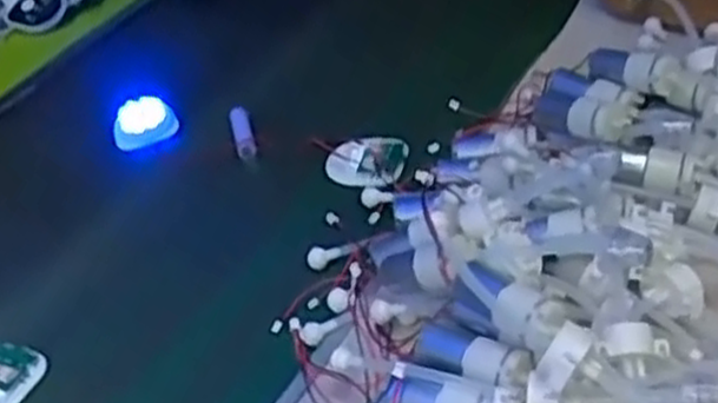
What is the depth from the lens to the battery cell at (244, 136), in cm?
72.7
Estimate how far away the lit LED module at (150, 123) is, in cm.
75.3
